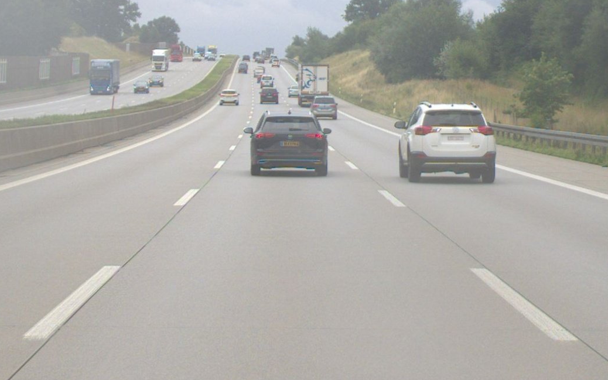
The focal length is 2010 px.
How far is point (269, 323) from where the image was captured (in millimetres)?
14283

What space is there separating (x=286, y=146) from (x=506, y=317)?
91.1ft

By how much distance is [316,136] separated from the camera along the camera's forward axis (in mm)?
42503

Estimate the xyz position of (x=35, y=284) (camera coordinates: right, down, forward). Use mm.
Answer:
(-2325, 811, 17373)

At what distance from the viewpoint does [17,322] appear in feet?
47.0

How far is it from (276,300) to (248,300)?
258 mm

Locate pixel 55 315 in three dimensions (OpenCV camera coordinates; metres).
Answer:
(-1.81, 0.91, 14.66)

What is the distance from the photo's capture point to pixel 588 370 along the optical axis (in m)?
12.0

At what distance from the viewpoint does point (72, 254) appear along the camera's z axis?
20644 millimetres

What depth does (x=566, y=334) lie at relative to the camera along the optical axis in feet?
45.2

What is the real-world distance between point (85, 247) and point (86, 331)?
8154 millimetres

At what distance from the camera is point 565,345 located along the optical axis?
13179 mm

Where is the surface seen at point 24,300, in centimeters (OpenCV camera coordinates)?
(-220, 87, 1582)

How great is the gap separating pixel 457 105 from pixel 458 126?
597 millimetres

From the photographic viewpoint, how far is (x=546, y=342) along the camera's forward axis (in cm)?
1325

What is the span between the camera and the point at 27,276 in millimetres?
17934
